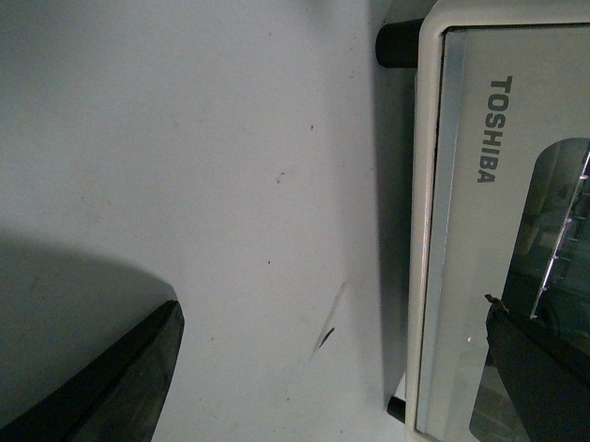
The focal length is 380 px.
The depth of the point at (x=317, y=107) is 0.128 m.
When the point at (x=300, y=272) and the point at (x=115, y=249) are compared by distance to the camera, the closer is the point at (x=115, y=249).
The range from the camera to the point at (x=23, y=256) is 0.066 m.
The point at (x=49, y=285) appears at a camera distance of 0.071 m.
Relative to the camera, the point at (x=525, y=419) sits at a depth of 0.086 m.
